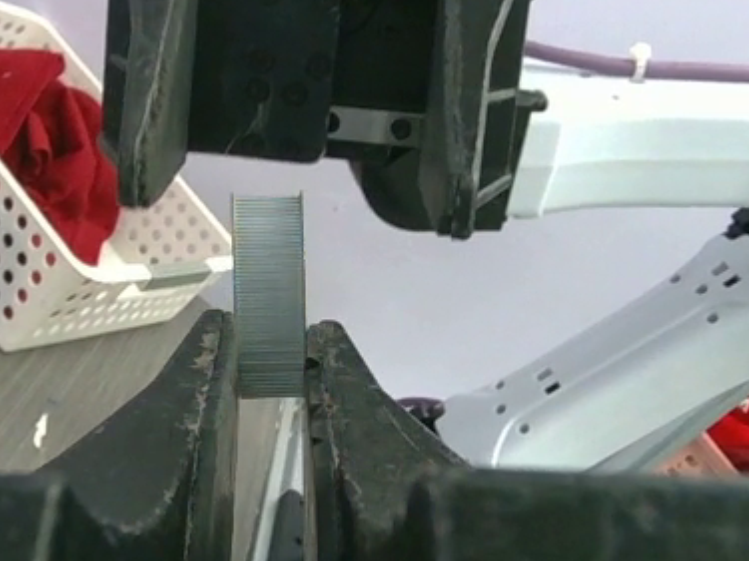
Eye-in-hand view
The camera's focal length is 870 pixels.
Query: depth of the grey staple strip
Report lengths in m. No need to be exact.
Result: 0.16 meters or so.
Query: How long do you think the grey staple strip is (m)? No need to be exact.
Result: It's about 0.03 meters long.
